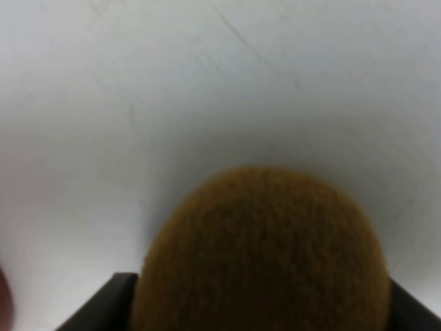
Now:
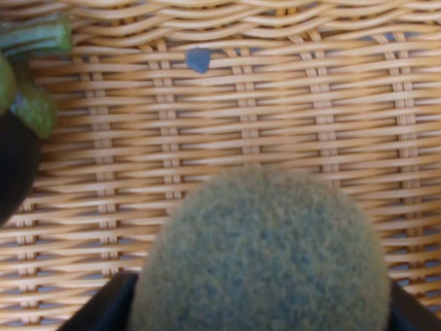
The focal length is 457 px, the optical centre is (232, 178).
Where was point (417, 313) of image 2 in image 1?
on the gripper
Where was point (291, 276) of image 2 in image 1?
moved
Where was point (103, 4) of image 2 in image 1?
out of view
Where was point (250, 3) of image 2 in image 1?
out of view
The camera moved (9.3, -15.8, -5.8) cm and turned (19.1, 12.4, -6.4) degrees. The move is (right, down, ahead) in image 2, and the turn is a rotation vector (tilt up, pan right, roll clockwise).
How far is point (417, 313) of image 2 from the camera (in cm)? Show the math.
In image 1: it moves with the camera, so can't triangulate
Depth ≈ 11.2 cm
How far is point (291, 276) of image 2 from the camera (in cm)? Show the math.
In image 1: it moved, so can't triangulate
Depth ≈ 9.9 cm
